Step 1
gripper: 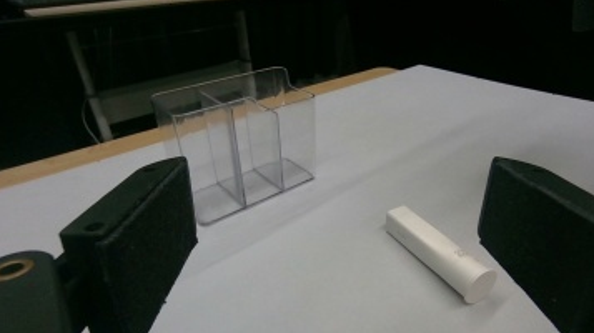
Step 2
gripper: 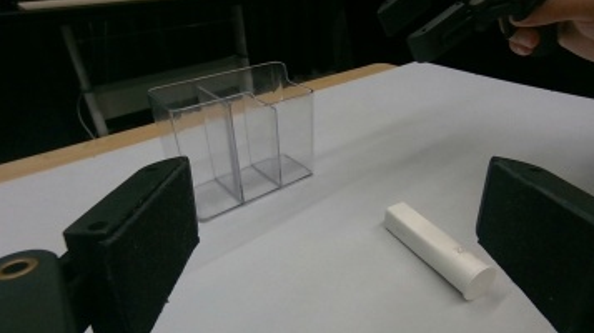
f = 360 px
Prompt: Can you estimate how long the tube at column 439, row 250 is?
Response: approx. 9.1 centimeters

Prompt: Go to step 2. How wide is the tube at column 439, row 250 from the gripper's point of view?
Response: approx. 2.6 centimeters

